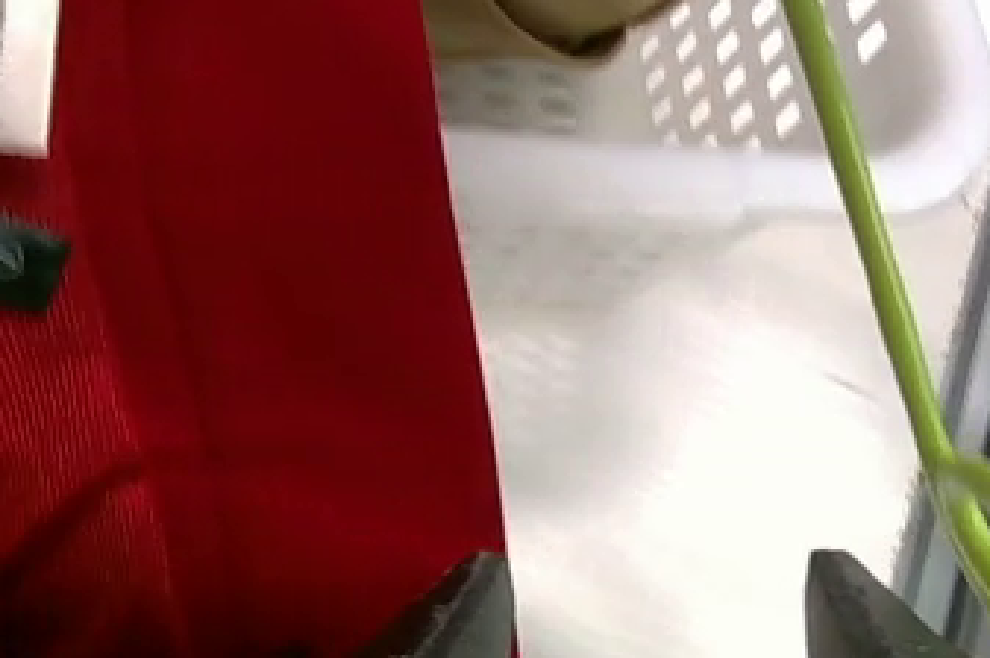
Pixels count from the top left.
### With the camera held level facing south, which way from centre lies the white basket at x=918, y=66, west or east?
west

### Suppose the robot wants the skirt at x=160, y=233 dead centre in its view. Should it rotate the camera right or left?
left

